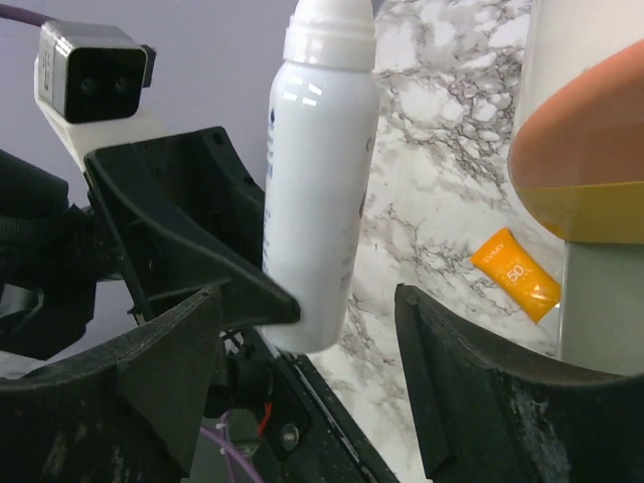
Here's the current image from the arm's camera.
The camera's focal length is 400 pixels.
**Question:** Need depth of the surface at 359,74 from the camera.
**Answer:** approx. 0.140 metres

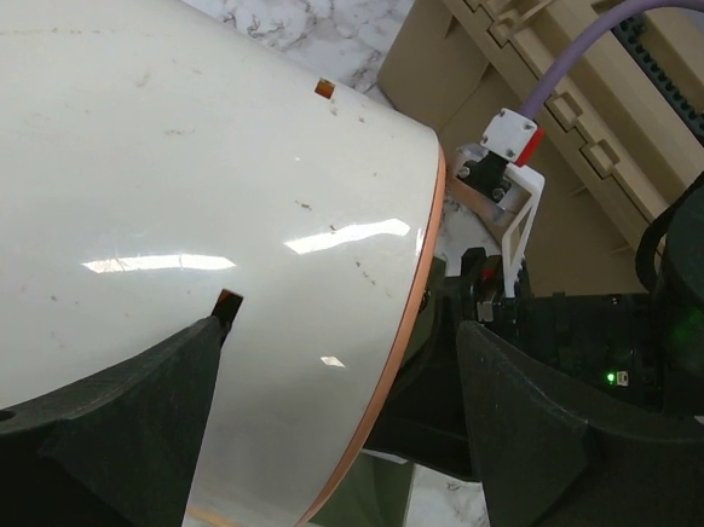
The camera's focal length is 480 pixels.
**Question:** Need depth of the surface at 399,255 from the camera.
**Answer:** approx. 0.172 metres

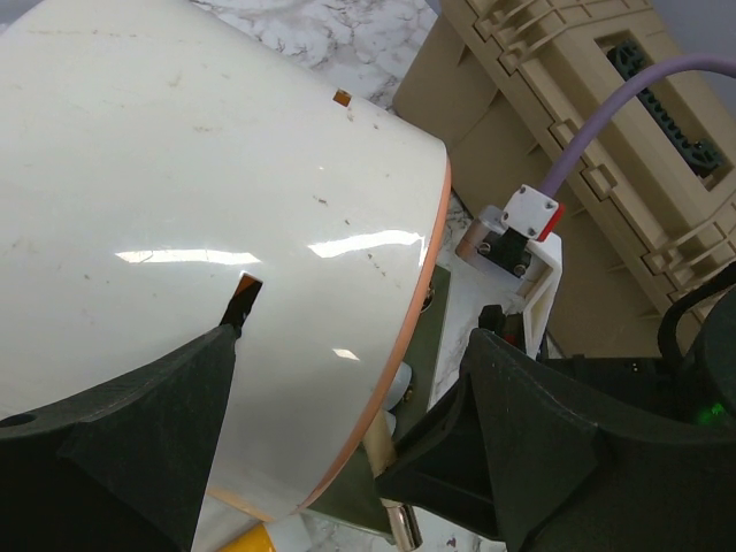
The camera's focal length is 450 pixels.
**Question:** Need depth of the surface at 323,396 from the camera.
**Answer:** approx. 0.164 metres

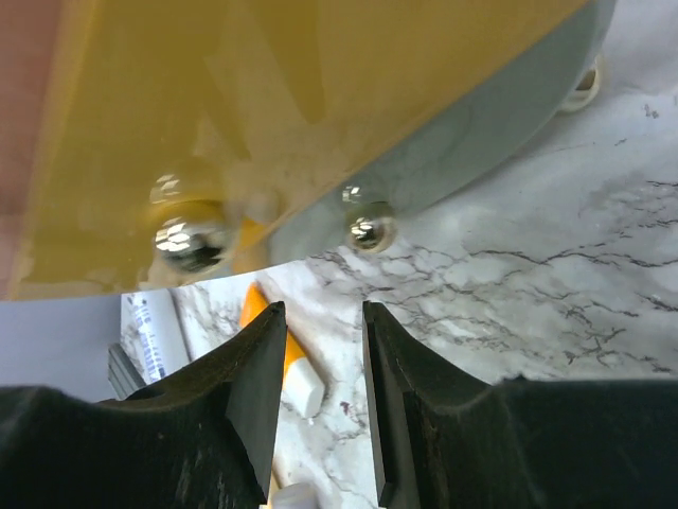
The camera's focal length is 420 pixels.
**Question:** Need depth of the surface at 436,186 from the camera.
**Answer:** approx. 0.178 metres

